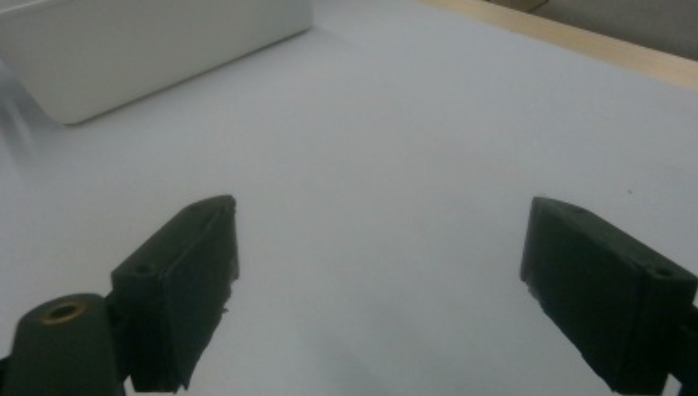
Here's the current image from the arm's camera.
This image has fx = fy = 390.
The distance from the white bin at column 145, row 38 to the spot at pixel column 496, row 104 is 284 millimeters.
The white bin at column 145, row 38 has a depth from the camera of 308 millimeters.
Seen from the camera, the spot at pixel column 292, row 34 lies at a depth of 396 millimeters.
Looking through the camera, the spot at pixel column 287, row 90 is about 334 millimeters away.
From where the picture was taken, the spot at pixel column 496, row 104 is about 302 millimeters away.
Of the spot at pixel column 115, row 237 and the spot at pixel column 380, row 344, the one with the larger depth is the spot at pixel column 115, row 237.
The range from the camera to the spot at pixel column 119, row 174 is 272 millimeters.
